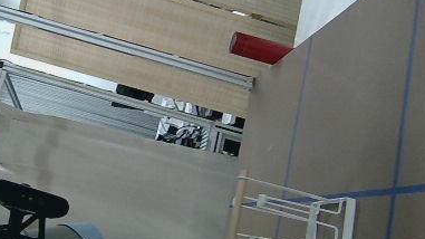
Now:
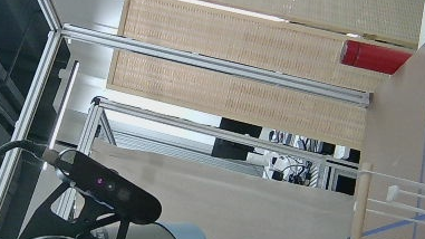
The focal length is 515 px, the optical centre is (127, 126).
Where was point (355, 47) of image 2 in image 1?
[242, 38]
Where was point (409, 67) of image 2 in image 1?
[286, 64]
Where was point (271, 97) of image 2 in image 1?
[168, 68]
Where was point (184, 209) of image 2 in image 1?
[87, 171]
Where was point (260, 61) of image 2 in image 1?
[159, 34]
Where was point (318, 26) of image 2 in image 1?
[213, 2]
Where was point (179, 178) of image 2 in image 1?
[81, 142]
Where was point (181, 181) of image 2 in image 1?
[83, 145]
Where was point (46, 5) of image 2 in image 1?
out of view
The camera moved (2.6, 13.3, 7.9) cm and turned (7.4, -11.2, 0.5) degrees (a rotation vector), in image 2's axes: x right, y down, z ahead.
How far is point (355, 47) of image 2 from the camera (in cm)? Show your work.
Same point in image 1: (242, 38)
Lens distortion: small
Corrected for the turn = (242, 38) rotated by (-7.4, 11.2, -0.5) degrees = (351, 101)
Shift in y = 101 - 47 = 54 px
Pixels from centre = 101 - 126 = -25 px
Depth = (focal length · move down - pixels from centre · move ahead) / shift = (515 · 13.3 - (-25) · 7.9) / 54 = (6849.5 - (-197.5)) / 54 = 7047 / 54 = 130.5 cm
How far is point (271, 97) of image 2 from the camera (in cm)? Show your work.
Same point in image 1: (168, 68)
Lens distortion: small
Corrected for the turn = (168, 68) rotated by (-7.4, 11.2, -0.5) degrees = (272, 133)
Shift in y = 133 - 97 = 36 px
Pixels from centre = 133 - 126 = 7 px
Depth = (focal length · move down - pixels from centre · move ahead) / shift = (515 · 13.3 - 7 · 7.9) / 36 = (6849.5 - 55.3) / 36 = 6794.2 / 36 = 188.7 cm
